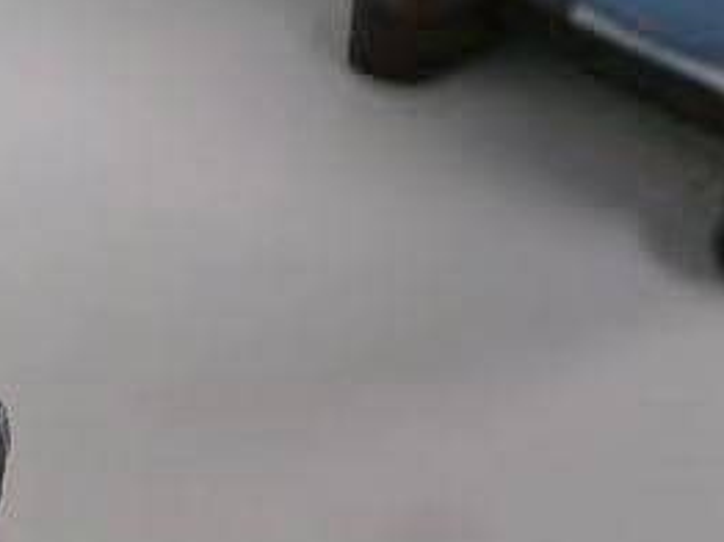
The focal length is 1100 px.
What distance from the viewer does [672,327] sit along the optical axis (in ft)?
0.627

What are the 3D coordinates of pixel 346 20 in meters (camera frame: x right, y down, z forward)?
(-0.004, -0.060, 0.270)

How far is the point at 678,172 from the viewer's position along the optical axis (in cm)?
22.9

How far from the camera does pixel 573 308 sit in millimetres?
192

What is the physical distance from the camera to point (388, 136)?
9.05 inches

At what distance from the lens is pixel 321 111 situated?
0.236 meters

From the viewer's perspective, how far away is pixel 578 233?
21.0 centimetres

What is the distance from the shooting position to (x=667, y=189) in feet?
0.735

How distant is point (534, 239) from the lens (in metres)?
0.207

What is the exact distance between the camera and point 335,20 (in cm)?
26.9
